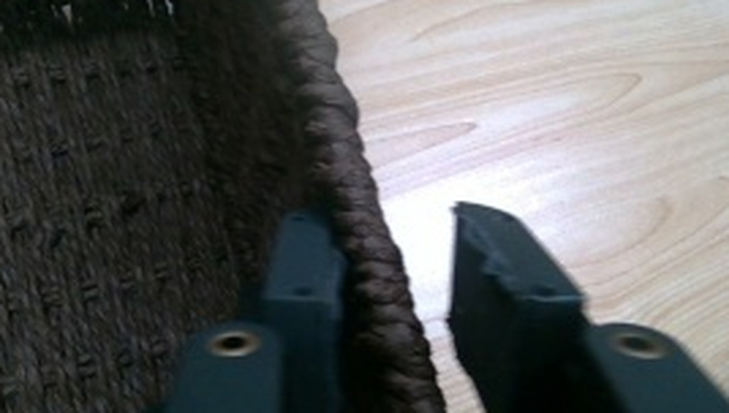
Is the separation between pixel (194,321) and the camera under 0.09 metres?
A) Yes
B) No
B

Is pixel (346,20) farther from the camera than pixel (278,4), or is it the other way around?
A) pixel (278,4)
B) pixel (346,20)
B

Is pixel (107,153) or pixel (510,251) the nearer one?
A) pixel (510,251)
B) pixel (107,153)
A

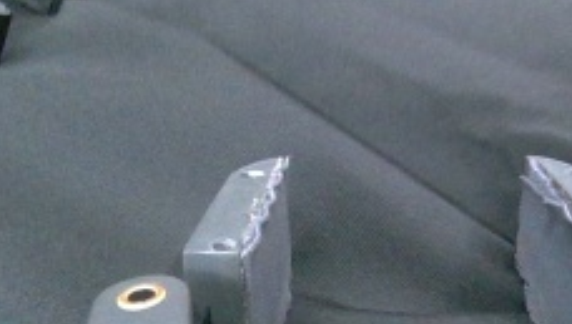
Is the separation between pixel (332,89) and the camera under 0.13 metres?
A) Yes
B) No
B

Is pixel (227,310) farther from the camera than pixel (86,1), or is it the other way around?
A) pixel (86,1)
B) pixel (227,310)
A

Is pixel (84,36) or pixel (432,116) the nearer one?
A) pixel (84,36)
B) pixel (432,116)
B

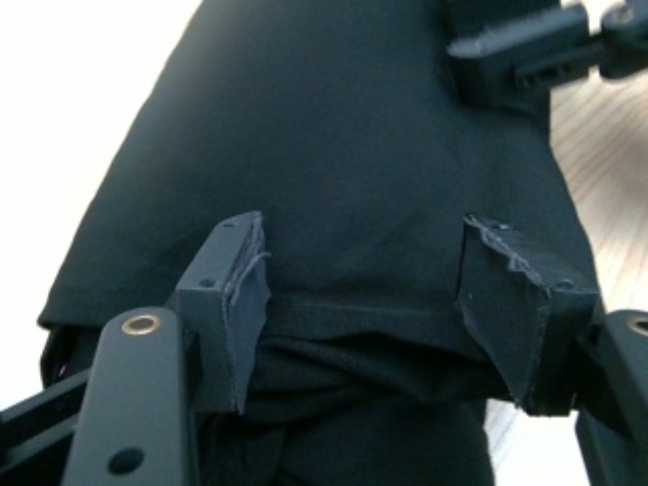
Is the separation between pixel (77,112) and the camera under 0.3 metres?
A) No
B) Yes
B

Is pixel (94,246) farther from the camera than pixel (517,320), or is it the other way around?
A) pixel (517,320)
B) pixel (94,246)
B

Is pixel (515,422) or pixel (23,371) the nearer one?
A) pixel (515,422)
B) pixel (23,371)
B

